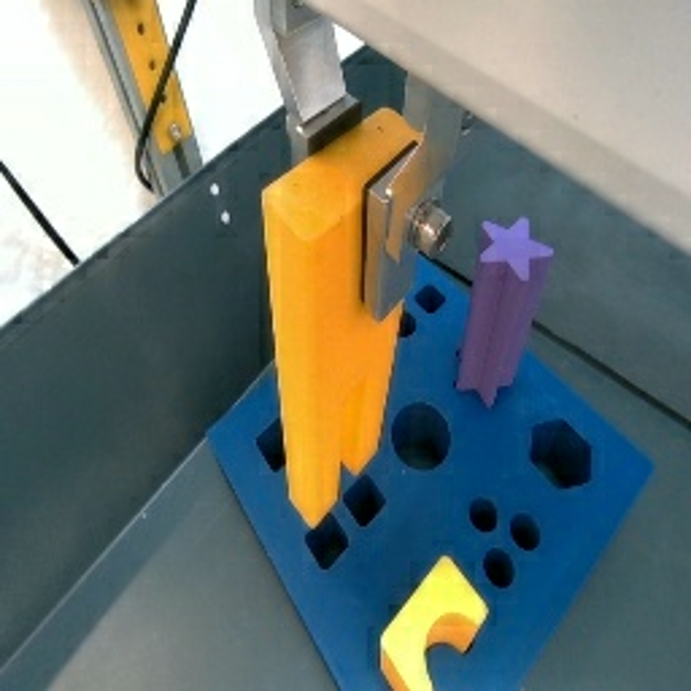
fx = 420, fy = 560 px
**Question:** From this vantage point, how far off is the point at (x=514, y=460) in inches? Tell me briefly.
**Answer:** Roughly 11.6 in from the viewpoint.

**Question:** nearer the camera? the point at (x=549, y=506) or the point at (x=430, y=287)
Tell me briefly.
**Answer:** Should be the point at (x=549, y=506).

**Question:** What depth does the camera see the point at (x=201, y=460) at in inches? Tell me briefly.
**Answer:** About 14.5 in from the camera.

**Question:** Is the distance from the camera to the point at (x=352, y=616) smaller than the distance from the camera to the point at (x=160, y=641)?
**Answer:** yes

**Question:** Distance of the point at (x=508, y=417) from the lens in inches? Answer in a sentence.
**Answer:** It's roughly 12.2 in from the lens.

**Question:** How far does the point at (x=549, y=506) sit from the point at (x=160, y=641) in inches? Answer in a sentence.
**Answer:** The distance is about 11.0 in.

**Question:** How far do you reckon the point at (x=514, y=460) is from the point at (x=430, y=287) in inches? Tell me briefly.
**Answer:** Approximately 5.5 in.

